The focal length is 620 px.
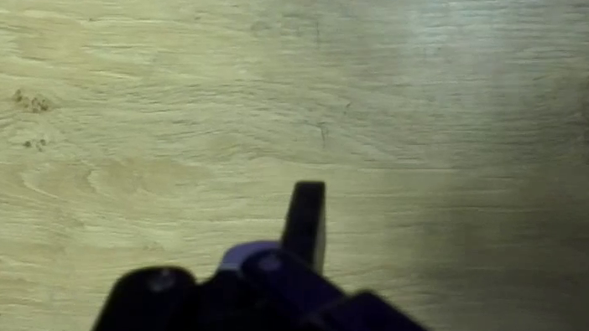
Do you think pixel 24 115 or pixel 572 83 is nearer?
pixel 572 83

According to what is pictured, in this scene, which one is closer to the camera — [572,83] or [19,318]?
[572,83]

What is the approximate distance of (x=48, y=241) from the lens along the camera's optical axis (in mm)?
421

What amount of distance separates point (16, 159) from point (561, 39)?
0.337m

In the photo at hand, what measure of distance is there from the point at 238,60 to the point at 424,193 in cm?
12.7

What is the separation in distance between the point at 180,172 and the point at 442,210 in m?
0.157

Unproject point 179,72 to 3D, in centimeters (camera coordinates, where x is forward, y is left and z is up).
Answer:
(36.3, 6.6, 5.4)

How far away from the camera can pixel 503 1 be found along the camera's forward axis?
0.295 m

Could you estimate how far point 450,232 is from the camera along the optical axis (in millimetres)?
329

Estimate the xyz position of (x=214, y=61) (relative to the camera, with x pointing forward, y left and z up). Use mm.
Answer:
(354, 45, 59)

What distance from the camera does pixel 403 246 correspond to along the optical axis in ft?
1.115

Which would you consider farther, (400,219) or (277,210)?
(277,210)

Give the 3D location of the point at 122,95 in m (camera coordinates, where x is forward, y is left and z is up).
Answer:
(0.379, 0.101, 0.042)

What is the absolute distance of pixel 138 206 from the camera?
39.3 centimetres

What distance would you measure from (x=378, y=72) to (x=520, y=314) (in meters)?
0.153

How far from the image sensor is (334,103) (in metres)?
0.336

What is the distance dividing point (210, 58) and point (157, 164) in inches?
2.93

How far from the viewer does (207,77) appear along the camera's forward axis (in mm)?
358

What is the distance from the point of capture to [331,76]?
0.333 metres

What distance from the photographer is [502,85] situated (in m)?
0.303

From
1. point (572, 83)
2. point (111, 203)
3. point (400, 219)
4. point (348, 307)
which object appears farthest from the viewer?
point (111, 203)

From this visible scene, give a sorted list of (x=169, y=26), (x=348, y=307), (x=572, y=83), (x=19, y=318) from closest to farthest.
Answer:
(x=348, y=307), (x=572, y=83), (x=169, y=26), (x=19, y=318)
